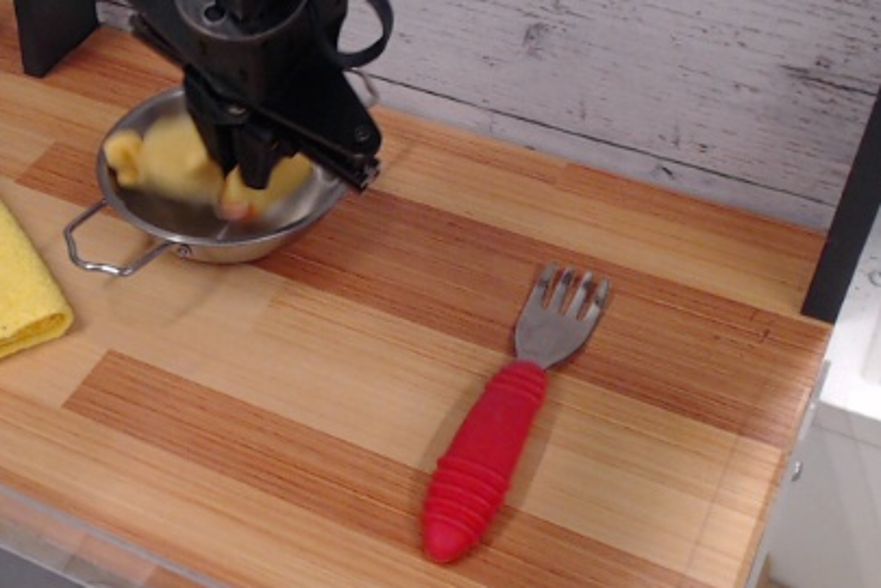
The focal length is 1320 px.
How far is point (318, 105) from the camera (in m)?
0.414
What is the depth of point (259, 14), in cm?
37.1
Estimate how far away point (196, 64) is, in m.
0.423
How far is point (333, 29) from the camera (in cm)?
42.4
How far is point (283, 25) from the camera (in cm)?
37.4
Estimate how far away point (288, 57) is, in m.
0.407
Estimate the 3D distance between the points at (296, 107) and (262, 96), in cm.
1.2
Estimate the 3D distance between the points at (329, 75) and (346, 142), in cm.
2.5
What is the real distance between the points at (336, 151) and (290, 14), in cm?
6.5
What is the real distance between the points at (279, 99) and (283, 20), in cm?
4.5
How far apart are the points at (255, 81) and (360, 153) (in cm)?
3.9
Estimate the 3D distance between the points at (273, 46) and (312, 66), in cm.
3.0
